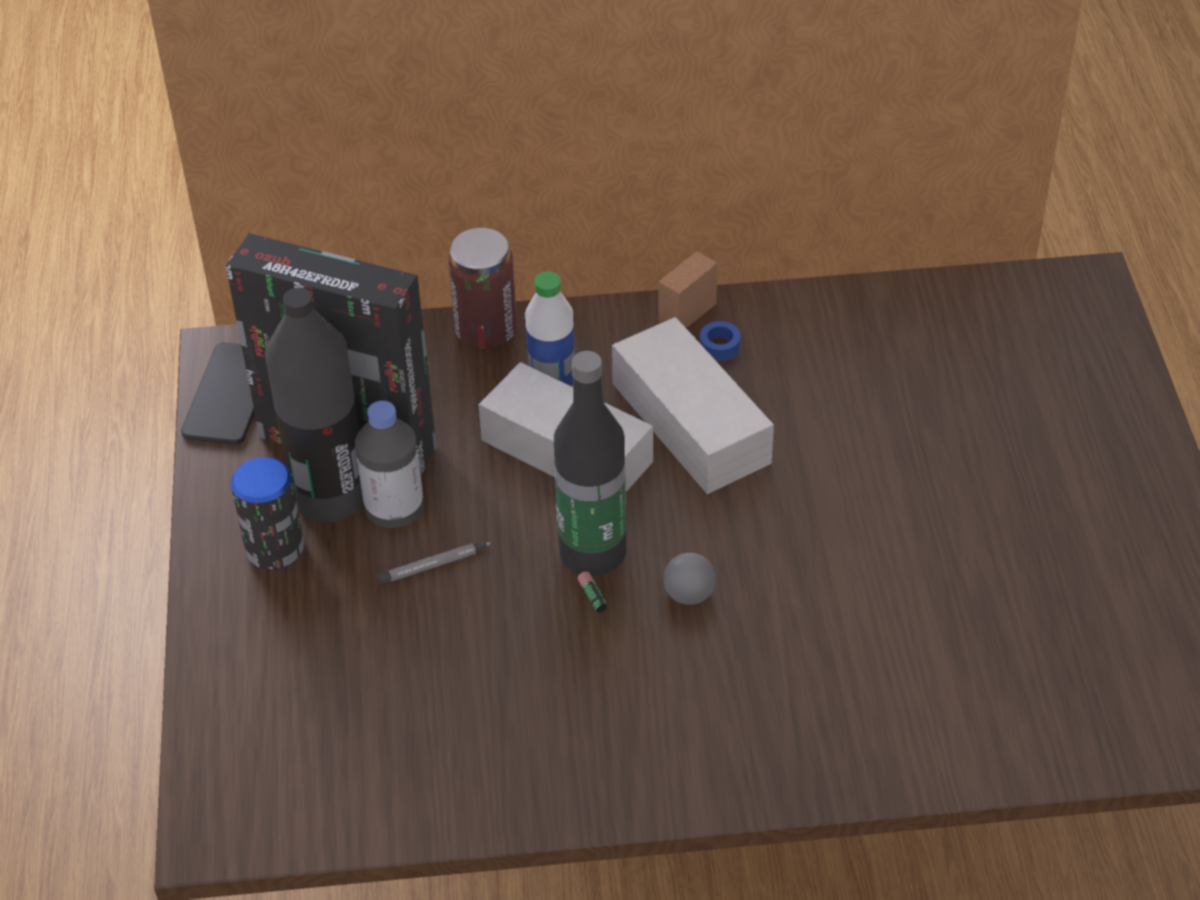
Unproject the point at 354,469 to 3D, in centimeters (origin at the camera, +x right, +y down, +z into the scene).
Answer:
(-27.6, 2.2, 242.5)

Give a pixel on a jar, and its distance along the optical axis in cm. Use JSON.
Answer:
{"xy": [482, 288], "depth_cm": 256.4}

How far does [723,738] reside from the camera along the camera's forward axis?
7.384 ft

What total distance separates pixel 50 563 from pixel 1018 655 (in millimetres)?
1652

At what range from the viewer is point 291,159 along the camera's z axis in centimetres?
292.5

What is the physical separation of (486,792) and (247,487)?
427mm

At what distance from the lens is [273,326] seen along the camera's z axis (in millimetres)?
2393

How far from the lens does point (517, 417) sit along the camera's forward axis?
2.481 meters

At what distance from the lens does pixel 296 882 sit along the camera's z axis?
2.161 m

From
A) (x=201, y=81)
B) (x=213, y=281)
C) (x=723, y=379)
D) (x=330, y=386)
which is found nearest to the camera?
(x=330, y=386)

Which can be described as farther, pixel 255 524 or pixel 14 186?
pixel 14 186

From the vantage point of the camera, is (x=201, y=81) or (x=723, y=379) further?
(x=201, y=81)

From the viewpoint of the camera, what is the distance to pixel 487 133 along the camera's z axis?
2.925 metres

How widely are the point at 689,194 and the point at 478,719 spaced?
40.74 inches

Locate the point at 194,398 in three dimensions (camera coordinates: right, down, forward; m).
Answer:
(-0.486, -0.062, 2.586)

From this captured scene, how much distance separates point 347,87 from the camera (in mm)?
2845

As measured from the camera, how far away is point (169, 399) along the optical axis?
3569 millimetres

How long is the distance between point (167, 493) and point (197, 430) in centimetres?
90.8
